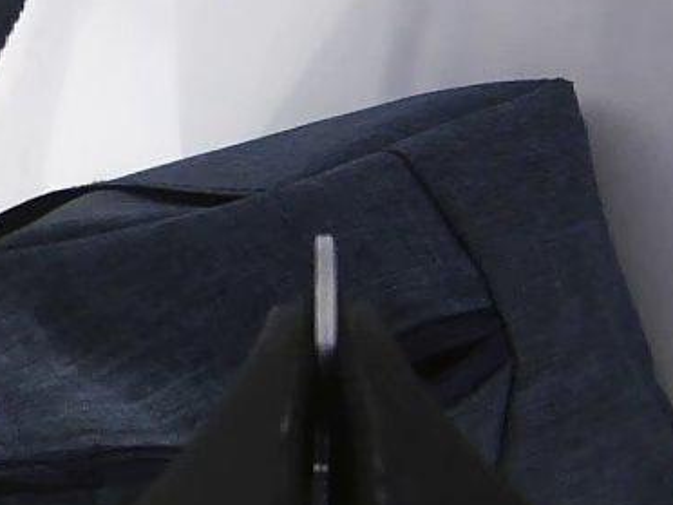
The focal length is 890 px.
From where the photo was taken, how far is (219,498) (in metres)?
0.08

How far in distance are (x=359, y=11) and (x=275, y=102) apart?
0.07 meters

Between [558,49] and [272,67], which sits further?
[272,67]

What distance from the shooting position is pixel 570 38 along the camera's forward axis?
0.28 meters

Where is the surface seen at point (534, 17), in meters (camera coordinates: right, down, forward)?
(0.067, -0.079, 0.294)

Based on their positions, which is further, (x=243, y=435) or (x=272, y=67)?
(x=272, y=67)

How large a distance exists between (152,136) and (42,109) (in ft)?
0.56

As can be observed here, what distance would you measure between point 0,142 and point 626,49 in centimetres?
54.3

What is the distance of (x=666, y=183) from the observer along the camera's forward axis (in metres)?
0.26

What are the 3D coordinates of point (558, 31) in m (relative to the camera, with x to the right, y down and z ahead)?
(0.073, -0.072, 0.287)

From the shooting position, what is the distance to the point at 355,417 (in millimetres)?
90

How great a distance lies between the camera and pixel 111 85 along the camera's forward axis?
0.54 m

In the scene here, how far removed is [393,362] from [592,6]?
0.697ft

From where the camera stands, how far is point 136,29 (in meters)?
0.52

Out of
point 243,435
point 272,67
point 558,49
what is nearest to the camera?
point 243,435

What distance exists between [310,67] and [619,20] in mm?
151

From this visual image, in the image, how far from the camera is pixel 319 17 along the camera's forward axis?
381mm

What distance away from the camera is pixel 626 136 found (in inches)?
10.66

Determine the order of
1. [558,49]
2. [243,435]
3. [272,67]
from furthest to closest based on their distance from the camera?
[272,67] → [558,49] → [243,435]

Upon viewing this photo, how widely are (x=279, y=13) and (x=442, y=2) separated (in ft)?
0.34

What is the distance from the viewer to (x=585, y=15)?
10.98 inches

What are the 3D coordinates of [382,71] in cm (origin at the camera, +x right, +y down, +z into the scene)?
(1.8, -7.2, 34.9)

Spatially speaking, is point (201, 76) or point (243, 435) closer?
point (243, 435)
